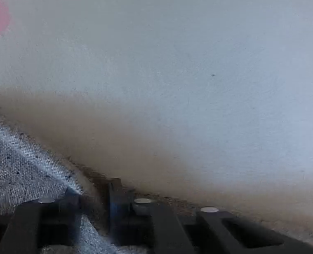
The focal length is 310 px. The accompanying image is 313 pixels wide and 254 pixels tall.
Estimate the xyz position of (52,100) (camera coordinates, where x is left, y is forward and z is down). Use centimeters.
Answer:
(5.9, 17.1, -1.5)

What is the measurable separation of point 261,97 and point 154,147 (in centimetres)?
8.2

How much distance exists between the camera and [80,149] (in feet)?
0.534

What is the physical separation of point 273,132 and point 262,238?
11.3cm

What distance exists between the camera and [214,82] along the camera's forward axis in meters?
0.194

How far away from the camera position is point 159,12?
0.213 metres

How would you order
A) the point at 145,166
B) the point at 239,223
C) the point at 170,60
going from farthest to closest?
1. the point at 170,60
2. the point at 145,166
3. the point at 239,223

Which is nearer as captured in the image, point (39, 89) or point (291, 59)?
point (39, 89)

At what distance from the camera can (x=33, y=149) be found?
0.138 m

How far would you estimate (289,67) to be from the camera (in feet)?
0.694

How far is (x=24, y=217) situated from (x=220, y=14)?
198 millimetres

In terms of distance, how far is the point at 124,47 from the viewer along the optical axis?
0.196 meters

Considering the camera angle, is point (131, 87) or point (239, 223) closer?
point (239, 223)

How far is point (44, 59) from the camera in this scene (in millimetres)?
183

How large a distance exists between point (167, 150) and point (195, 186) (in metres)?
0.025

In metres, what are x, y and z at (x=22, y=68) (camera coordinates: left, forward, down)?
(0.082, 0.178, -0.037)

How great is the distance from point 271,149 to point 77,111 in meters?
0.117

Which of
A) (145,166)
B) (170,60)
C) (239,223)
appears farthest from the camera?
(170,60)

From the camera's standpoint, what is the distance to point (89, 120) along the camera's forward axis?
168mm

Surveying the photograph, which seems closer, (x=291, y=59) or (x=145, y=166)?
(x=145, y=166)

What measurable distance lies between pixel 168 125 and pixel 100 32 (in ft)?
0.262

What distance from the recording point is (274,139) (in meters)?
0.184

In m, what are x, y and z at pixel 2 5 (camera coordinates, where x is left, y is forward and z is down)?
(0.112, 0.198, -0.093)
